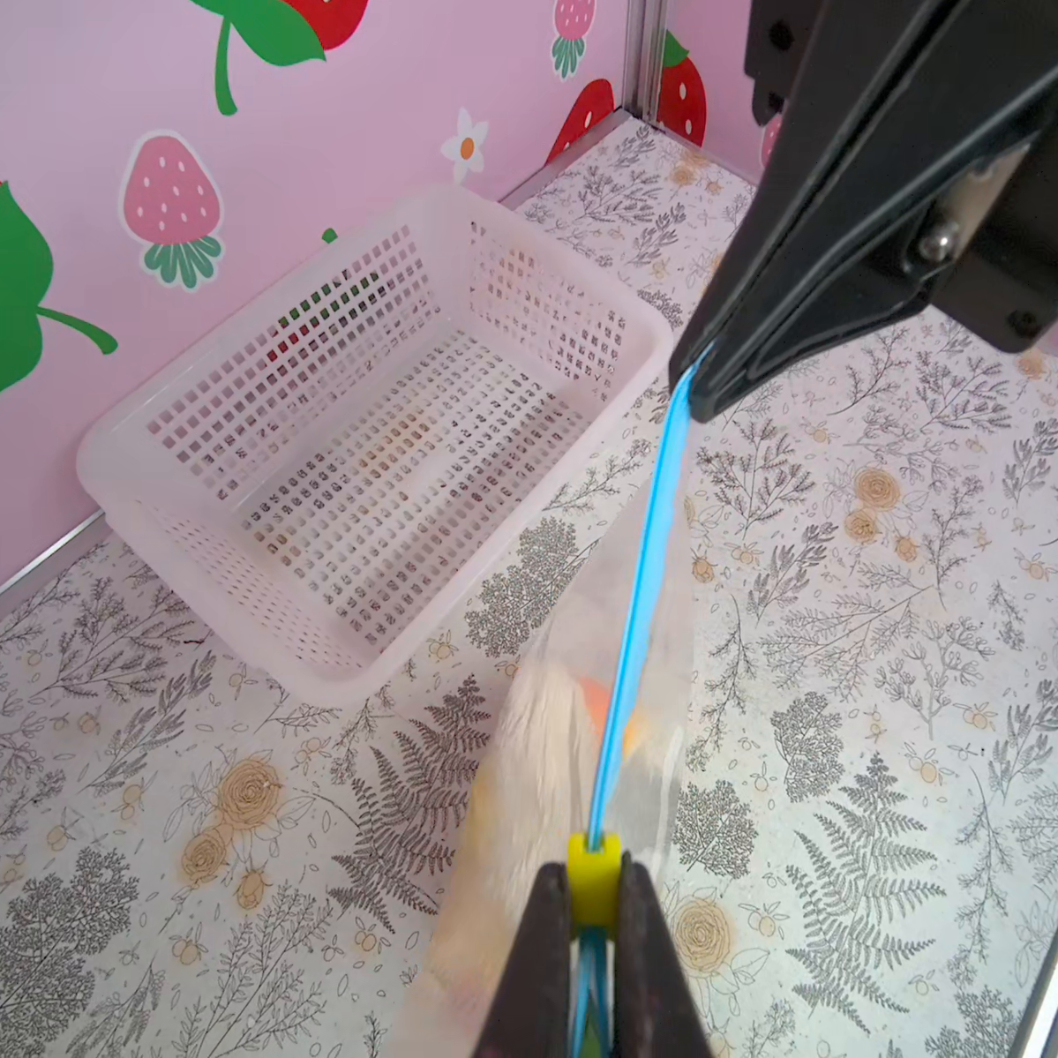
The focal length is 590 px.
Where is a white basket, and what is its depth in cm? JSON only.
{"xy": [334, 460], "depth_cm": 50.6}
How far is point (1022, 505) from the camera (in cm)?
51.4
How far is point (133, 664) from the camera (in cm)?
43.8
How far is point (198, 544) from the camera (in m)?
0.405
